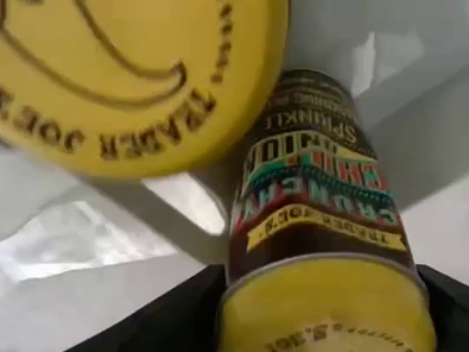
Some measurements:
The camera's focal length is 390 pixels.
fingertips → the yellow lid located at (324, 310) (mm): 37
